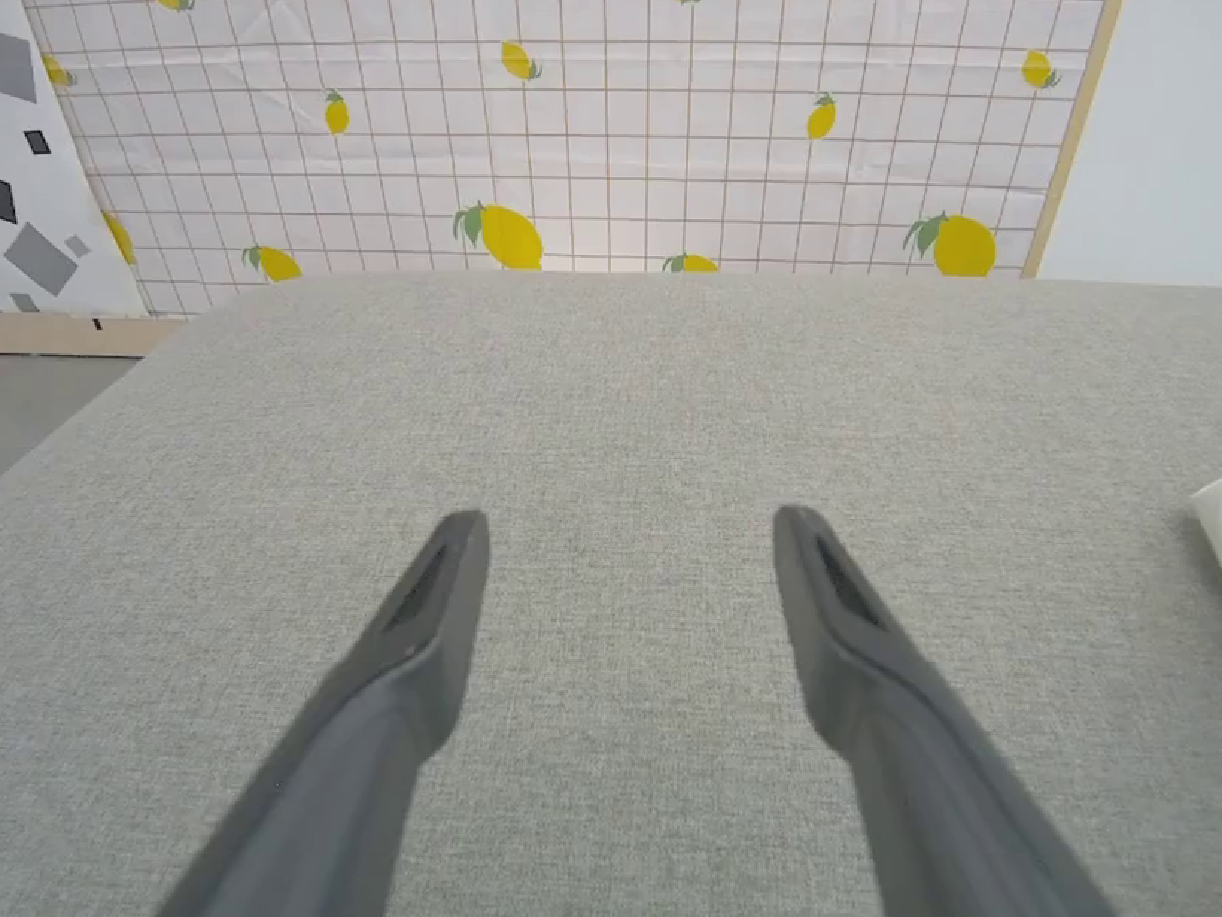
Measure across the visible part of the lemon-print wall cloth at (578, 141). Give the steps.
Real span ≈ 124.8 cm
Opposite edges: (76, 141), (1063, 141)
Apparent span = 1063 - 76 = 987 px
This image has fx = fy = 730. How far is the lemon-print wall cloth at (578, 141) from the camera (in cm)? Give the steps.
Depth = focal length * real span / apparent span = 730 * 124.8 / 987 = 92.3 cm
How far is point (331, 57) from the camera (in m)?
0.863
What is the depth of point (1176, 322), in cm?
38.8
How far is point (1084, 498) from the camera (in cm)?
26.5
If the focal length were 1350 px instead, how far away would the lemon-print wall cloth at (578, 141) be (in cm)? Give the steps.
Depth = focal length * real span / apparent span = 1350 * 124.8 / 987 = 170.7 cm
